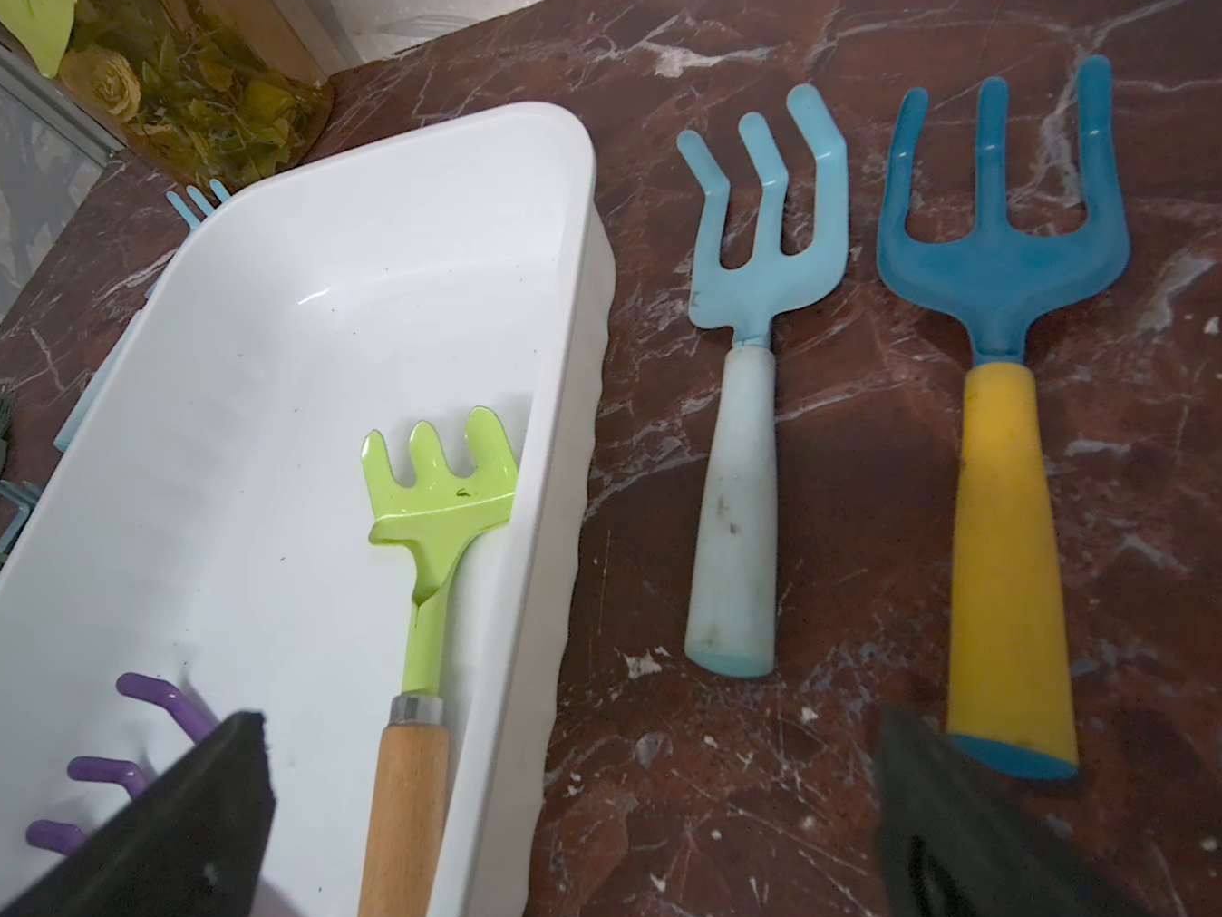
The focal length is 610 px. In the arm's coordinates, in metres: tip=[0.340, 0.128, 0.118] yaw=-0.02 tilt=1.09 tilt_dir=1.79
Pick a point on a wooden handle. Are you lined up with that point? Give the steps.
Wooden handle: pixel (406, 824)
Going straight down, the gripper lands at: (727, 774)
Gap right in the image: about -0.096 m
Gap up in the image: about -0.013 m
Image right, in the arm's axes = (cos(yaw), sin(yaw)) = (cos(-0.02), sin(-0.02)) = (1.000, -0.020)
Image up, in the arm's axes = (-sin(yaw), cos(yaw)) = (0.020, 1.000)
Move = gap right * image right + gap up * image up = -0.096 * (1.000, -0.020) + (-0.013) * (0.020, 1.000) = (-0.096, -0.011) m
Goal = tip + move = (0.340, 0.128) + (-0.096, -0.011) = (0.244, 0.117) m
Length of the move = sqrt((-0.096)^2 + (-0.011)^2) = 0.097 m
Lined up (within 0.02 m)? 0.097 >= 0.02, so no
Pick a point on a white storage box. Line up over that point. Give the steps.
White storage box: pixel (394, 287)
Going straight down, the gripper lands at: (727, 774)
Gap right in the image: about -0.154 m
Gap up in the image: about 0.222 m
Image right, in the arm's axes = (cos(yaw), sin(yaw)) = (cos(-0.02), sin(-0.02)) = (1.000, -0.020)
Image up, in the arm's axes = (-sin(yaw), cos(yaw)) = (0.020, 1.000)
Move = gap right * image right + gap up * image up = -0.154 * (1.000, -0.020) + 0.222 * (0.020, 1.000) = (-0.150, 0.225) m
Goal = tip + move = (0.340, 0.128) + (-0.150, 0.225) = (0.190, 0.353) m
Length of the move = sqrt((-0.150)^2 + 0.225^2) = 0.270 m
Lined up to begin with (within 0.02 m)? 0.270 >= 0.02, so no
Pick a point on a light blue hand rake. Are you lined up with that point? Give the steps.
Light blue hand rake: pixel (775, 284)
Going straight down, the gripper lands at: (727, 774)
Gap right in the image: about 0.042 m
Gap up in the image: about 0.152 m
Image right, in the arm's axes = (cos(yaw), sin(yaw)) = (cos(-0.02), sin(-0.02)) = (1.000, -0.020)
Image up, in the arm's axes = (-sin(yaw), cos(yaw)) = (0.020, 1.000)
Move = gap right * image right + gap up * image up = 0.042 * (1.000, -0.020) + 0.152 * (0.020, 1.000) = (0.045, 0.151) m
Goal = tip + move = (0.340, 0.128) + (0.045, 0.151) = (0.385, 0.279) m
Length of the move = sqrt(0.045^2 + 0.151^2) = 0.158 m
Lined up (within 0.02 m)? 0.158 >= 0.02, so no
